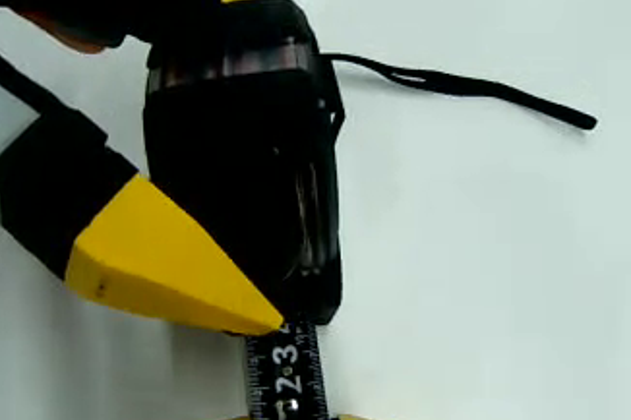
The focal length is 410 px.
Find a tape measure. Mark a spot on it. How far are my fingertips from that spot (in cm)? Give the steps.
Where the fingertips would meet: pixel (310, 413), depth ≈ 12.5 cm
Tape measure: pixel (287, 401), depth ≈ 11.2 cm
Forward = object depth − fingertip depth = 11.2 − 12.5 = -1.3 cm
Right of the fingertips ≈ -0.7 cm
Down from the fingertips ≈ -1.1 cm
Total distance = √(forward² + right² + down²) = √((-1.3)² + (-0.7)² + (-1.1)²) = 1.8 cm
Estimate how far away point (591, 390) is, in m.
0.117
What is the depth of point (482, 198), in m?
0.156
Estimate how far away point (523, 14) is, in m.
0.216
